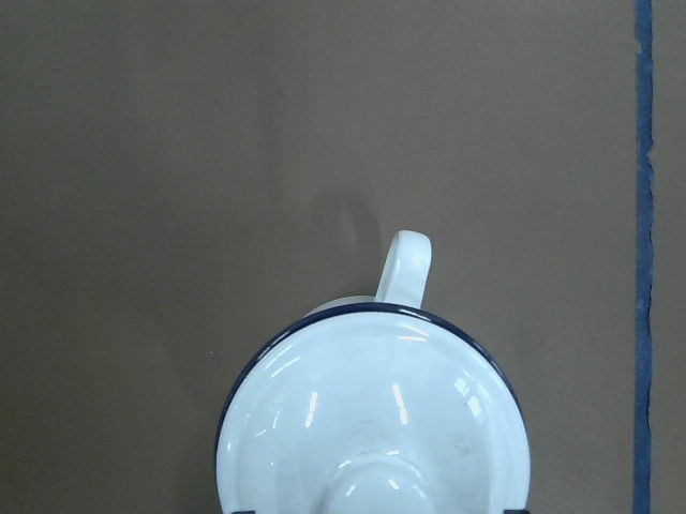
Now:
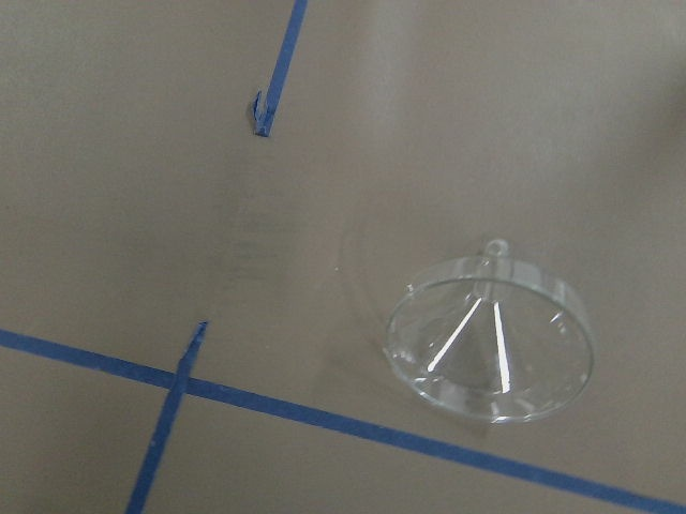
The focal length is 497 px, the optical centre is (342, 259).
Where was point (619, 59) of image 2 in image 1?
out of view
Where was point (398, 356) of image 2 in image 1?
out of view
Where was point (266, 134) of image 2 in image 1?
out of view
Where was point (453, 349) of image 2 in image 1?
out of view
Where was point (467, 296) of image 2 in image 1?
out of view
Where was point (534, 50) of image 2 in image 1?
out of view
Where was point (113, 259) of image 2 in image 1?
out of view
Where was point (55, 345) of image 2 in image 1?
out of view
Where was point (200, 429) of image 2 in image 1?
out of view
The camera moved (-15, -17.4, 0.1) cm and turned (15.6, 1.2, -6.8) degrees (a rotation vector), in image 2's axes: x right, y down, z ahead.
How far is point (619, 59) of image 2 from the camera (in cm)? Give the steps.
Same point in image 1: out of view, so can't triangulate
Depth by eye ≈ 36.0 cm
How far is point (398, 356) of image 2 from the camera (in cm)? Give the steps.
Same point in image 1: out of view, so can't triangulate
Depth by eye ≈ 30.4 cm
